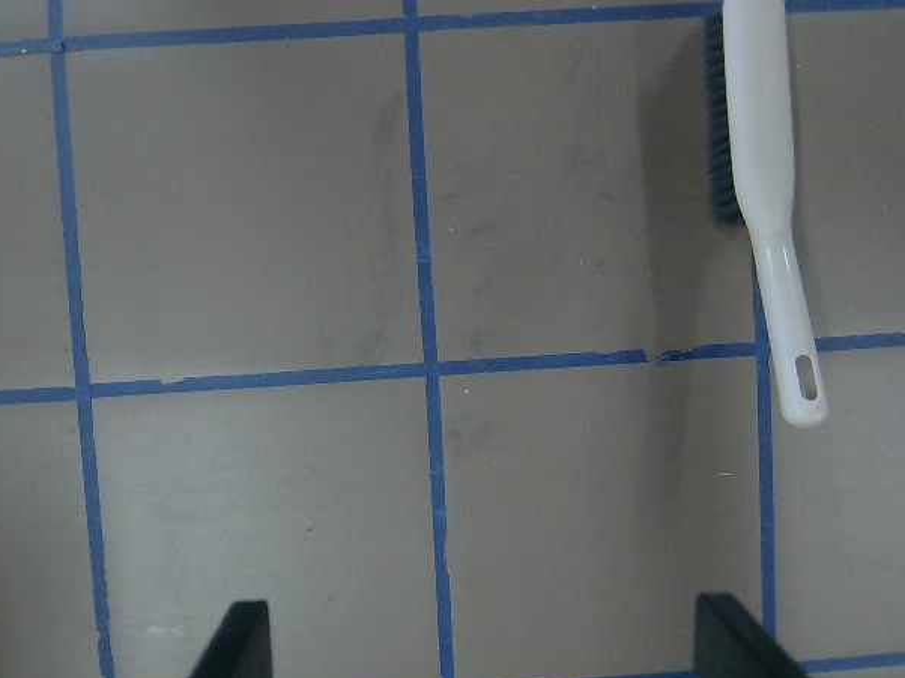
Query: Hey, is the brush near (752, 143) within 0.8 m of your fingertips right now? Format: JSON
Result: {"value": true}
